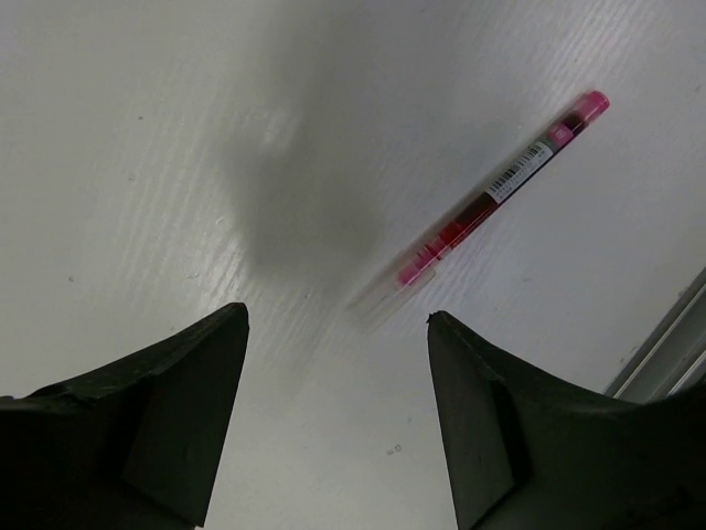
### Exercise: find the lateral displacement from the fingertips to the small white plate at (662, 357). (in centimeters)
Not in the image.

### Tool tip moves 10 centimeters along its heading. Still short of the red pen at (502, 188) afterwards? Write 1 for yes and 0 for no.
0

